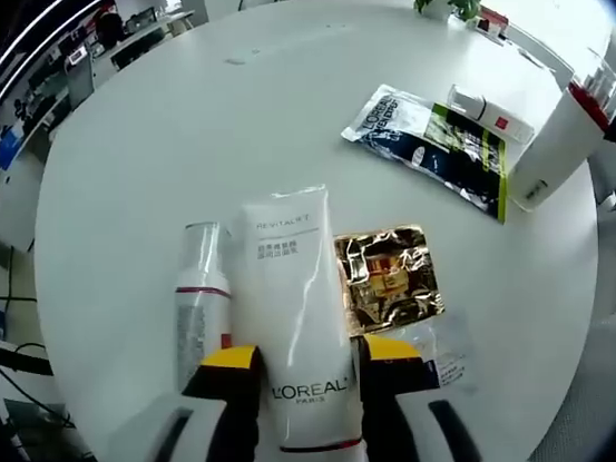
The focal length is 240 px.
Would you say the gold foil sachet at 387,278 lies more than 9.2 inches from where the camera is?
No.
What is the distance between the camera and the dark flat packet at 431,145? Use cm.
17.8 centimetres.
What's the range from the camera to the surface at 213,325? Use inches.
4.1 inches.
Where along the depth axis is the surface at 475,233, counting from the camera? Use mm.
144 millimetres.
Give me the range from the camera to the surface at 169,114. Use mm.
237 millimetres.
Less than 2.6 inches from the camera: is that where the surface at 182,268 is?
No.
